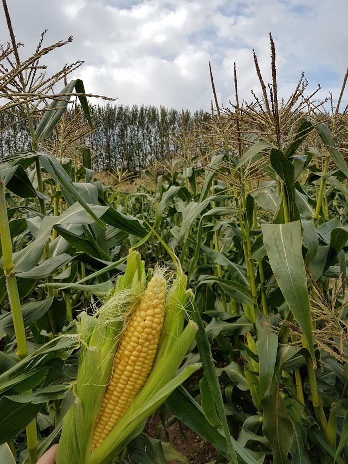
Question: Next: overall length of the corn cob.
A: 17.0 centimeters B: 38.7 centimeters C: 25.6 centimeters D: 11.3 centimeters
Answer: A: 17.0 centimeters

